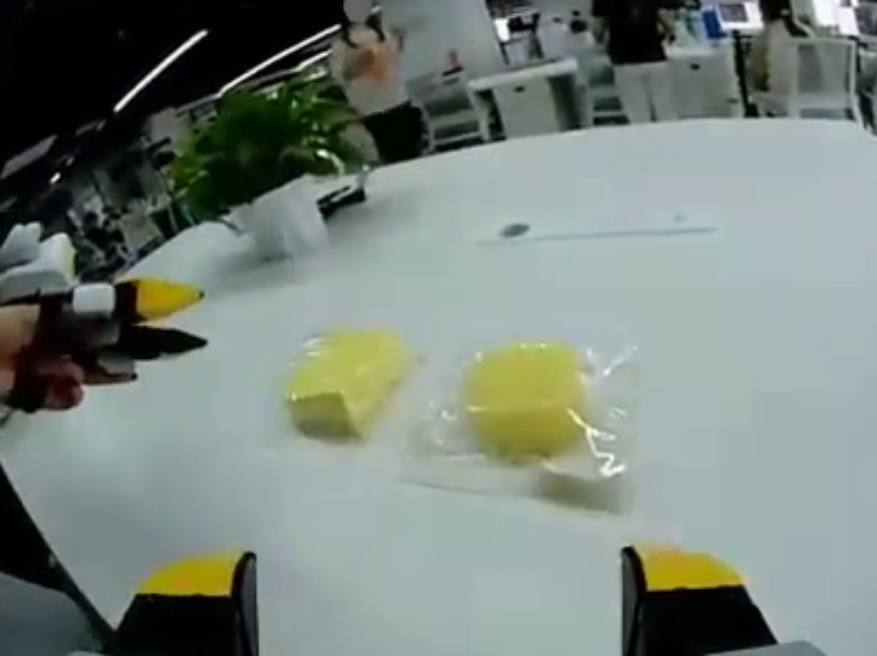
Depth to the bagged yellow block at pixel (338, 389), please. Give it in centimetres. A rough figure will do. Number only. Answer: 36
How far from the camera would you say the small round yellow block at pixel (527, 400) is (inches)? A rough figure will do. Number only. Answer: 11
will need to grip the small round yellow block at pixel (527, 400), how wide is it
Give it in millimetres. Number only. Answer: 81
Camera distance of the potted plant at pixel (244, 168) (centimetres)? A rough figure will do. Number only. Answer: 70
